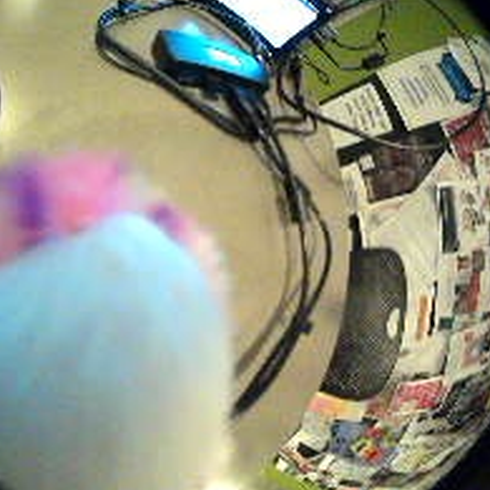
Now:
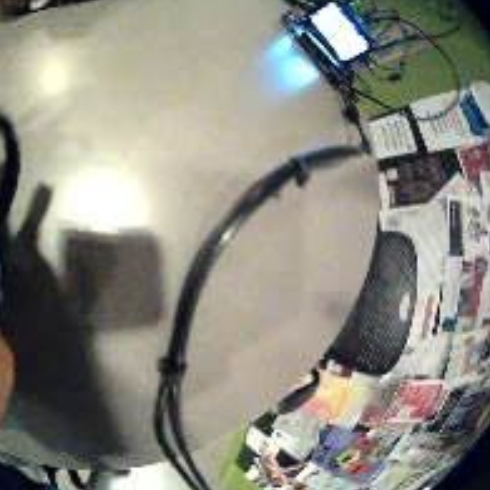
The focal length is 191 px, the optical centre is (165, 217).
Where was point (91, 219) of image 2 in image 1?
out of view
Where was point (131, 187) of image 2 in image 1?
out of view
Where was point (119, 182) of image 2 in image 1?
out of view
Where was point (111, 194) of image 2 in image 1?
out of view
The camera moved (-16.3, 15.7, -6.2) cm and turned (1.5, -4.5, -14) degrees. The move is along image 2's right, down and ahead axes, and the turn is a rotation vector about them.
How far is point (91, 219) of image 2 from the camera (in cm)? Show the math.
In image 1: out of view, so can't triangulate
Depth by eye ≈ 6.3 cm
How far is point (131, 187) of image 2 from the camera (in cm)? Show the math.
In image 1: out of view, so can't triangulate
Depth by eye ≈ 6.8 cm
